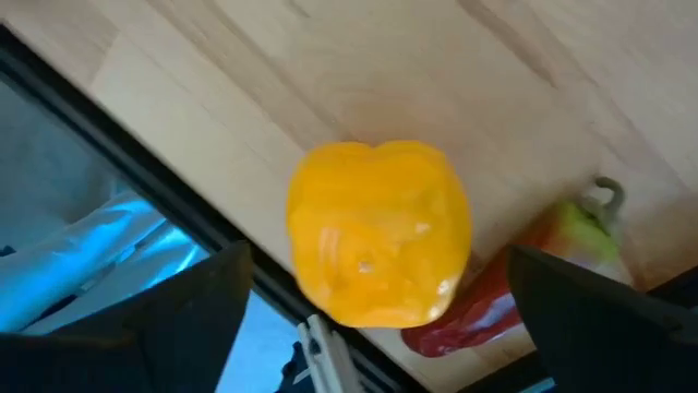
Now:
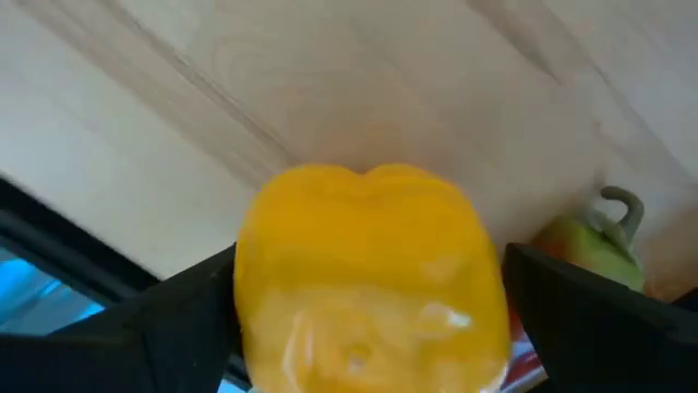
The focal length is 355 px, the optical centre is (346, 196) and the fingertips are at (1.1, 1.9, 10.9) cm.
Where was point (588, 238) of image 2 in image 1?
[574, 214]
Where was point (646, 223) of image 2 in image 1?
[632, 209]
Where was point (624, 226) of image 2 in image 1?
[608, 208]
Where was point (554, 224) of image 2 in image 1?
[552, 208]
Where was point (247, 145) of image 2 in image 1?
[315, 127]
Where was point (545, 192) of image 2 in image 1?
[546, 179]
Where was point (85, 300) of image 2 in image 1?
[196, 247]
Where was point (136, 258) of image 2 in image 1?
[231, 214]
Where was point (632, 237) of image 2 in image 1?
[614, 217]
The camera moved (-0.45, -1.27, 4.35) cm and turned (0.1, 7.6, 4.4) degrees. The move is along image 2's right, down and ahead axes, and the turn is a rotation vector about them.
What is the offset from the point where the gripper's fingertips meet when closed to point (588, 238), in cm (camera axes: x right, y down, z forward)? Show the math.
Same point in image 1: (574, 214)
Lens distortion: small
Without the rotation = (574, 214) rotated by (-0.1, -7.6, -4.4) degrees = (513, 199)
Shift in x = 513 - 588 = -75 px
Pixels from centre = 513 - 346 = 167 px
Depth = (focal length * move right - pixels from centre * move ahead) / shift = (355 * (-0.45) - 167 * 4.35) / (-75) = (-159.75 - 726.45) / (-75) = -886.2 / (-75) = 11.8 cm
Right of the camera: about 8.2 cm
Down from the camera: about 1.4 cm
Offset = (right, down, depth) - fingertips = (8.2, 1.4, 11.8) - (1.1, 1.9, 10.9) = (7.1, -0.5, 0.9) cm
Is that point where the fingertips would close? no
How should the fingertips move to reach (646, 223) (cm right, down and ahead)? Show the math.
Same point in image 1: (632, 209)
Lens distortion: small
Without the rotation = (632, 209) rotated by (-0.1, -7.6, -4.4) degrees = (562, 190)
Shift in x = 562 - 646 = -84 px
Pixels from centre = 562 - 346 = 216 px
Depth = (focal length * move right - pixels from centre * move ahead) / shift = (355 * (-0.45) - 216 * 4.35) / (-84) = (-159.75 - 939.6) / (-84) = -1099.35 / (-84) = 13.1 cm
Right of the camera: about 11.3 cm
Down from the camera: about 1.0 cm
Offset = (right, down, depth) - fingertips = (11.3, 1.0, 13.1) - (1.1, 1.9, 10.9) = (10.2, -0.9, 2.2) cm
Is that point where the fingertips would close? no
